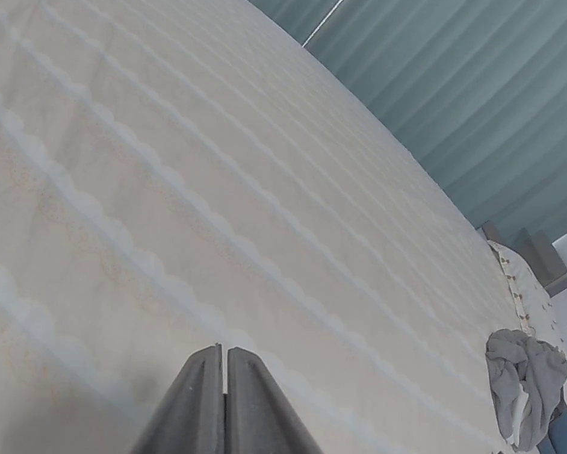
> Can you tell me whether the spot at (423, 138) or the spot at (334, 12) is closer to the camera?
the spot at (334, 12)
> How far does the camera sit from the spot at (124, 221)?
19.6cm
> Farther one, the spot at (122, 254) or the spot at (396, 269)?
the spot at (396, 269)
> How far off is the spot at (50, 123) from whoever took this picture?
18.4cm
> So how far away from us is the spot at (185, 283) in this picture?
20.7cm
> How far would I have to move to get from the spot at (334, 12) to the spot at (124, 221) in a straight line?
148.5cm
